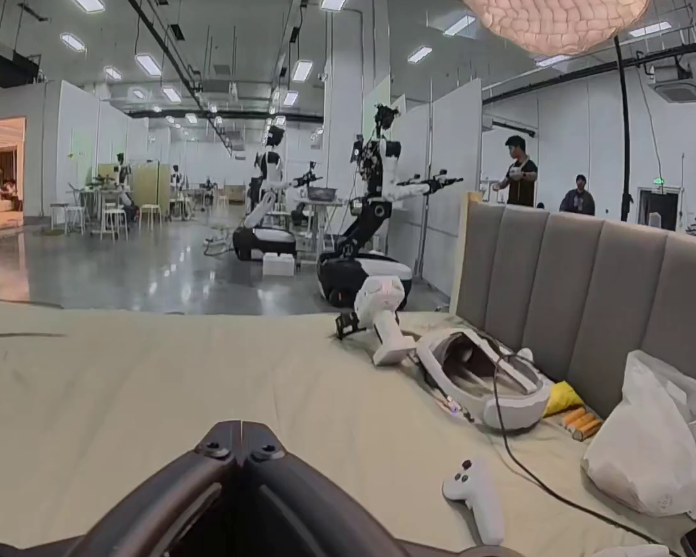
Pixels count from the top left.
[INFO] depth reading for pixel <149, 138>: 5.987m
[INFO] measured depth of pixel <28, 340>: 0.569m
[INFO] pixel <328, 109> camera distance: 5.616m
